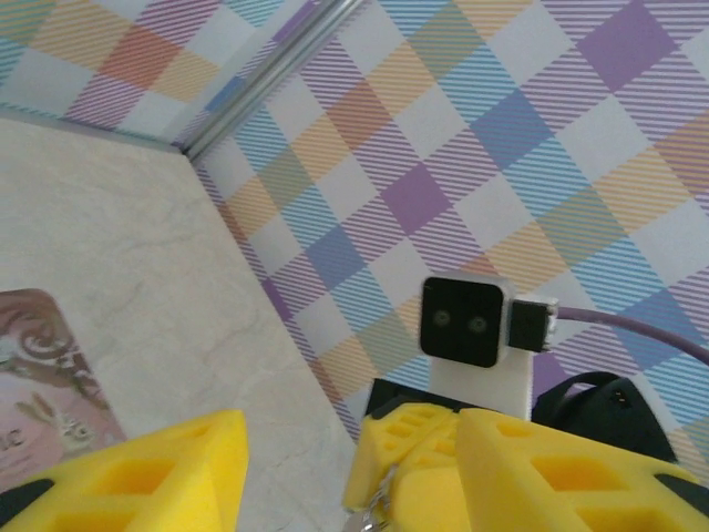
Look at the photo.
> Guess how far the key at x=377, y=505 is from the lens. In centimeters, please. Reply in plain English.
The range from the camera to the key at x=377, y=505 is 13.5 cm.
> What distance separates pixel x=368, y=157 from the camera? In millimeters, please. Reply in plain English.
The estimated depth of pixel x=368, y=157 from the camera is 741 mm.
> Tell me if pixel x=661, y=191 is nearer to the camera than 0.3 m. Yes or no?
No.
